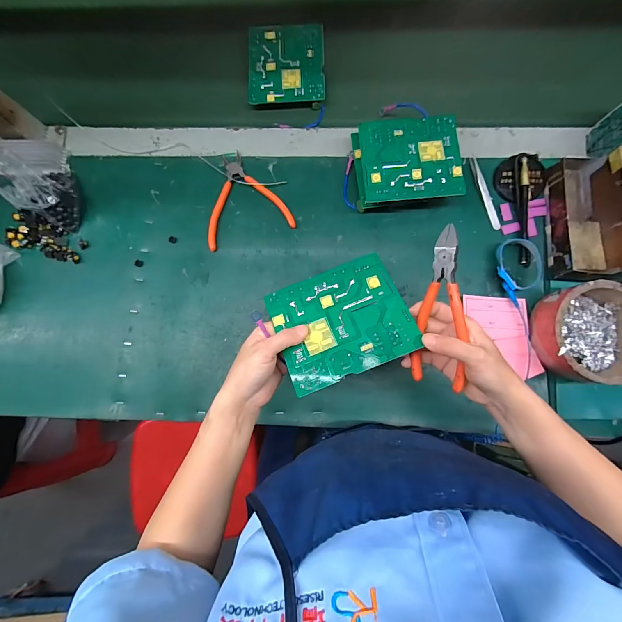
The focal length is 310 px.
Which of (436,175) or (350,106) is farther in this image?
(350,106)

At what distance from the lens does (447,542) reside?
7.07 inches

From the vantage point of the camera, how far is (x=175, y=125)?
0.507m

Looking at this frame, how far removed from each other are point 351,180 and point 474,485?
16.04 inches

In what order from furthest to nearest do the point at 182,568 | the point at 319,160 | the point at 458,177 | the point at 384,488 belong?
the point at 319,160
the point at 458,177
the point at 182,568
the point at 384,488

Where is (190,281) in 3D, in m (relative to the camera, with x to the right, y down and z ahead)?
(-0.174, -0.042, 0.456)

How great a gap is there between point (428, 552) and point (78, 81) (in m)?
0.666

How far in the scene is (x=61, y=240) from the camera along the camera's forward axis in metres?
0.465

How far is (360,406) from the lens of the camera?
0.430m

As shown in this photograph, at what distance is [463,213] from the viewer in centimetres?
45.5

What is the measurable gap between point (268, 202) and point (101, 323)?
11.78 inches

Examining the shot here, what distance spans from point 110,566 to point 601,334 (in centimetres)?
58.3

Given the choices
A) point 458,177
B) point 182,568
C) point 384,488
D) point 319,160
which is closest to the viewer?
point 384,488

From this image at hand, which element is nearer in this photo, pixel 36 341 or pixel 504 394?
pixel 504 394

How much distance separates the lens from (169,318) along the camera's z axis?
453mm

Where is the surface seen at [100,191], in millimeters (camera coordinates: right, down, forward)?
(-320, -182, 479)

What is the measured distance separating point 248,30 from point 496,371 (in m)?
0.588

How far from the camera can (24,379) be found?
1.471 feet

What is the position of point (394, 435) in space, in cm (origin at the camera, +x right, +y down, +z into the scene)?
(7.6, 11.4, 29.0)

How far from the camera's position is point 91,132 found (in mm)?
497

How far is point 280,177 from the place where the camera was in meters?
0.472

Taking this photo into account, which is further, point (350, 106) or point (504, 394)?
point (350, 106)

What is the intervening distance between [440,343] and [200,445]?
240 millimetres
